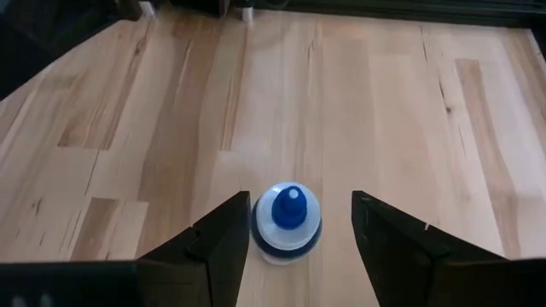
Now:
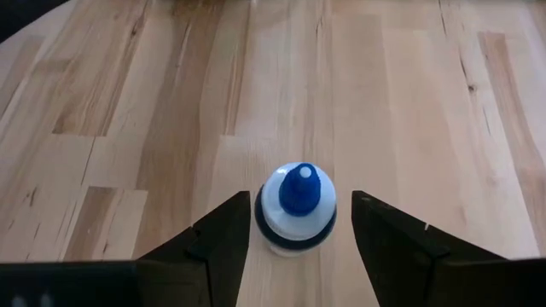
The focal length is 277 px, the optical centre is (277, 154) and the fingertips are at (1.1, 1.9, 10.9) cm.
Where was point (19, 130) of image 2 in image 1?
[26, 142]
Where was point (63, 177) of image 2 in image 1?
[68, 188]
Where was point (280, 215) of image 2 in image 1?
[272, 228]
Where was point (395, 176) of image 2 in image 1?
[378, 190]
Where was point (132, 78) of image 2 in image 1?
[135, 94]
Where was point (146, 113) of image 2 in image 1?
[148, 128]
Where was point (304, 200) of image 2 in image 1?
[293, 216]
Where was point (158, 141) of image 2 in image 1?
[158, 155]
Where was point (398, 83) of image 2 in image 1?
[383, 104]
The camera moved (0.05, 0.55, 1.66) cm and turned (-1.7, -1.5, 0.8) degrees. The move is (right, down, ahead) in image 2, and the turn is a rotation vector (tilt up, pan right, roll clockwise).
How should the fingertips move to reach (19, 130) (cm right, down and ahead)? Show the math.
In image 1: (26, 142)
Lens distortion: small
Without the rotation = (26, 142) rotated by (1.7, 1.5, -0.8) degrees = (38, 138)
Shift in x = 38 - 19 = 19 px
Pixels from centre = 38 - 277 = -239 px
Depth = (focal length * move right - pixels from centre * move ahead) / shift = (277 * 0.05 - (-239) * 1.66) / 19 = (13.85 - (-396.74)) / 19 = 410.59 / 19 = 21.6 cm
Right of the camera ~ -20.4 cm
Down from the camera ~ -1.9 cm
From the fingertips = (right, down, depth) - fingertips = (-20.4, -1.9, 21.6) - (1.1, 1.9, 10.9) = (-21.5, -3.8, 10.7) cm
If I closed now, would that point be between the fingertips? no
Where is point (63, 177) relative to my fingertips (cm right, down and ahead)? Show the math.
In image 1: (68, 188)
Lens distortion: small
Without the rotation = (68, 188) rotated by (1.7, 1.5, -0.8) degrees = (80, 182)
Shift in x = 80 - 63 = 17 px
Pixels from centre = 80 - 277 = -197 px
Depth = (focal length * move right - pixels from centre * move ahead) / shift = (277 * 0.05 - (-197) * 1.66) / 17 = (13.85 - (-327.02)) / 17 = 340.87 / 17 = 20.1 cm
Right of the camera ~ -15.7 cm
Down from the camera ~ 1.7 cm
From the fingertips = (right, down, depth) - fingertips = (-15.7, 1.7, 20.1) - (1.1, 1.9, 10.9) = (-16.8, -0.2, 9.2) cm
If I closed now, would that point be between the fingertips? no
